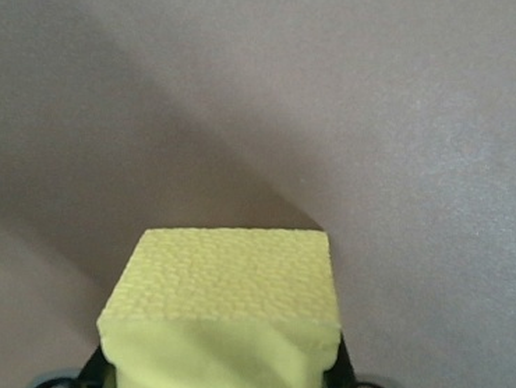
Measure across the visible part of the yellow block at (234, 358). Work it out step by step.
Actual span ≈ 5.4 cm
Opposite edges: (108, 358), (335, 358)
Apparent span = 335 - 108 = 227 px
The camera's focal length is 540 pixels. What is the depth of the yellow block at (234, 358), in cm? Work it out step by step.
Distance from the camera = focal length × actual span / apparent span = 540 × 5.4 / 227 = 12.8 cm
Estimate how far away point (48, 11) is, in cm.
16.5
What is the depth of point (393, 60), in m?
0.165
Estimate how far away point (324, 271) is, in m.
0.147
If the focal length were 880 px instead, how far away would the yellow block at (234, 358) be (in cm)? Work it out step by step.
Distance from the camera = focal length × actual span / apparent span = 880 × 5.4 / 227 = 20.9 cm
